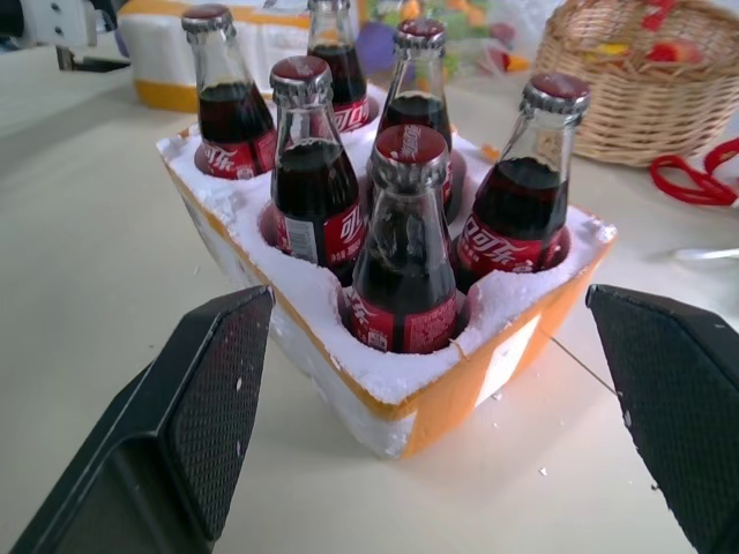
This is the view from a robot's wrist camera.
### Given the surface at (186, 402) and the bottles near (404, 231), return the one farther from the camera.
the bottles near (404, 231)

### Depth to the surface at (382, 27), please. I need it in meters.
0.557 meters

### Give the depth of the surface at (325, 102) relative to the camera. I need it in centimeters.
21.0 centimeters

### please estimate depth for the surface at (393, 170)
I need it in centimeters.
16.2 centimeters

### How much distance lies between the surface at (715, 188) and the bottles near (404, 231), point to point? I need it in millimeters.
395 millimeters

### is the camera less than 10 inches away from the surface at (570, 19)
no

